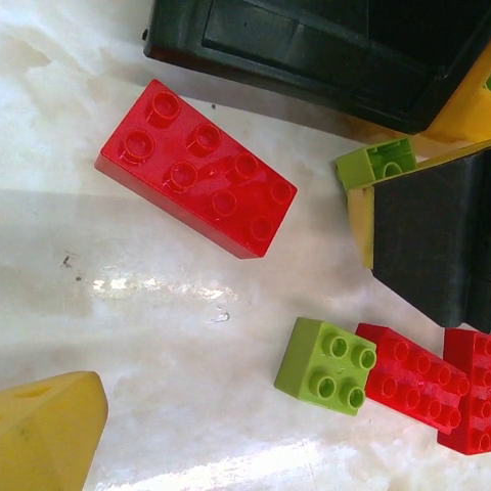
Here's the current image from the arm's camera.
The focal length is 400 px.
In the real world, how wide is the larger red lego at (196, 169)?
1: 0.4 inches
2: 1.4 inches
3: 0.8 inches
2
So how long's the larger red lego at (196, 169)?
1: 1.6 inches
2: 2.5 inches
2
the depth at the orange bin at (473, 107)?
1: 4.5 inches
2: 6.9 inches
2
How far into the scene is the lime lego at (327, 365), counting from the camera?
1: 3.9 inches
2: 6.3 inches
2
